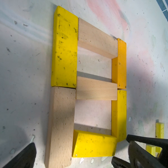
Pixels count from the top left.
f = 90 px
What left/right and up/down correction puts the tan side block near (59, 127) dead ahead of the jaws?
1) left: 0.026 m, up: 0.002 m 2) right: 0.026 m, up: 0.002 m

1

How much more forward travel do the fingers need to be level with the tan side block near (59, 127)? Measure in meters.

0.017 m

